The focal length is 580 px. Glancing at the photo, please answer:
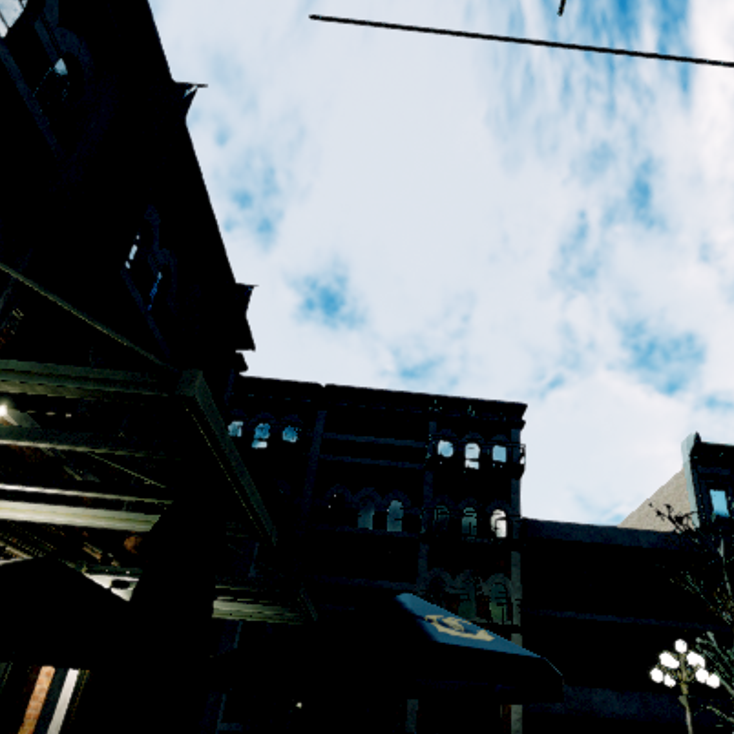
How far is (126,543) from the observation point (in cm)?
978

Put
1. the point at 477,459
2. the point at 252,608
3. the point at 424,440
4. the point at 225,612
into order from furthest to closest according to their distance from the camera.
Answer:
the point at 424,440, the point at 477,459, the point at 225,612, the point at 252,608

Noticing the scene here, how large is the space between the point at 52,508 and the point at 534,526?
59.8ft

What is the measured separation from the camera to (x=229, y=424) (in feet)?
69.8

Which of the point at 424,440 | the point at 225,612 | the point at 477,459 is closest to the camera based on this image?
the point at 225,612

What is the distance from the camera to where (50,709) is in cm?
770

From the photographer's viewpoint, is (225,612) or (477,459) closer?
(225,612)

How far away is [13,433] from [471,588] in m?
16.1

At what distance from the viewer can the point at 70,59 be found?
7.82m

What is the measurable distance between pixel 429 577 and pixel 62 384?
16.2 metres

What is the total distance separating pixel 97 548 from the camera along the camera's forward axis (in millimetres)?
8454

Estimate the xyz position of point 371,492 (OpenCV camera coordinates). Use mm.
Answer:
(222, 4329, 19505)

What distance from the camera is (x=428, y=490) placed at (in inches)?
762

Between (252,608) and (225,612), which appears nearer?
(252,608)

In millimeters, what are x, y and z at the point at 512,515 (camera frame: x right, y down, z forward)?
(4580, 4722, 17538)

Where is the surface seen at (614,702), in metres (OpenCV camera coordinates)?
(8.09, 10.99, 17.42)

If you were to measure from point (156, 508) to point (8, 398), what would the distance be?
158 inches

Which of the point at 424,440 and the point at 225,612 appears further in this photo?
the point at 424,440

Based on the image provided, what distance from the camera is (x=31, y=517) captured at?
593cm

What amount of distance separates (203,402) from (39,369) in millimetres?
934

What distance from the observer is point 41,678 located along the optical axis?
763 cm

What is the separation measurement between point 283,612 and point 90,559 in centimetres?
301

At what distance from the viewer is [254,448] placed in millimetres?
19783
